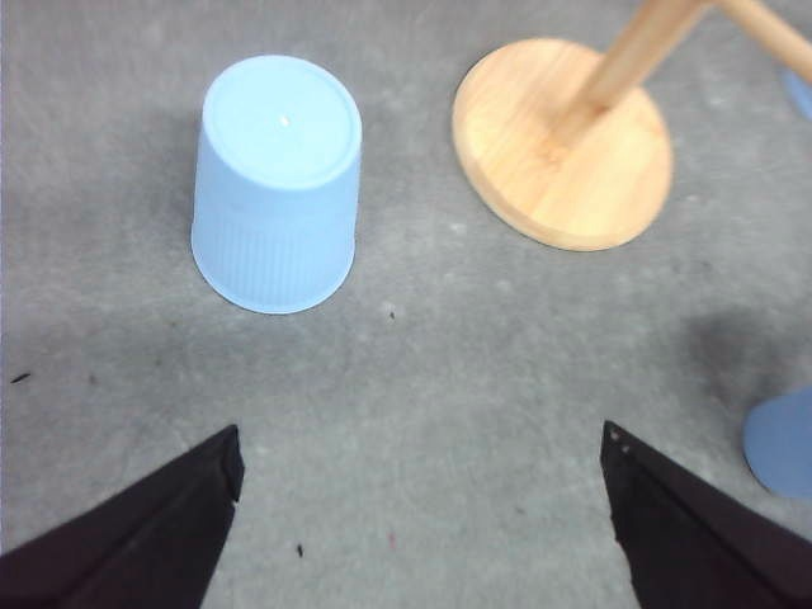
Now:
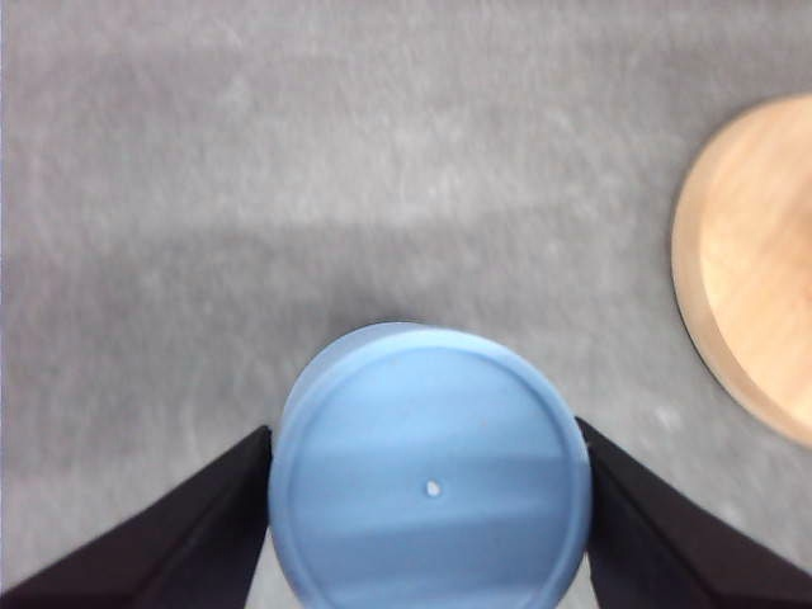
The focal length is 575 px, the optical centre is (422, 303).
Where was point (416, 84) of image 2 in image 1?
[276, 28]
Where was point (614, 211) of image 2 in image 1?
[414, 107]
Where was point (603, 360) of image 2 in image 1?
[413, 194]
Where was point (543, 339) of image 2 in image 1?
[373, 182]
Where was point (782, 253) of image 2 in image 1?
[517, 126]
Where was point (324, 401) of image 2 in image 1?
[219, 79]
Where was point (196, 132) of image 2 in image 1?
[123, 53]
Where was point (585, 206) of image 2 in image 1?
[395, 103]
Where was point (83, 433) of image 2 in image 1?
[50, 237]
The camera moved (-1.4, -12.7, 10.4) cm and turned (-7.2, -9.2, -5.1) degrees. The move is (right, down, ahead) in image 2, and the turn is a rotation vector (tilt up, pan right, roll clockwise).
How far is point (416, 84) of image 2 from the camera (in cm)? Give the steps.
In image 1: (276, 28)
Lens distortion: small
Corrected for the turn = (276, 28) rotated by (7.2, 9.2, 5.1) degrees = (393, -67)
Shift in y = -67 − 84 = -151 px
Pixels from centre = -67 − 303 = -370 px
Depth = (focal length × move down − pixels from centre × move ahead) / shift = (575 × (-12.7) − (-370) × 10.4) / (-151) = (-7302.5 − (-3848)) / (-151) = -3454.5 / (-151) = 22.9 cm
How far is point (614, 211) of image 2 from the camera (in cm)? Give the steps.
In image 1: (414, 107)
Lens distortion: small
Corrected for the turn = (414, 107) rotated by (7.2, 9.2, 5.1) degrees = (531, 23)
Shift in y = 23 − 211 = -188 px
Pixels from centre = 23 − 303 = -280 px
Depth = (focal length × move down − pixels from centre × move ahead) / shift = (575 × (-12.7) − (-280) × 10.4) / (-188) = (-7302.5 − (-2912)) / (-188) = -4390.5 / (-188) = 23.4 cm
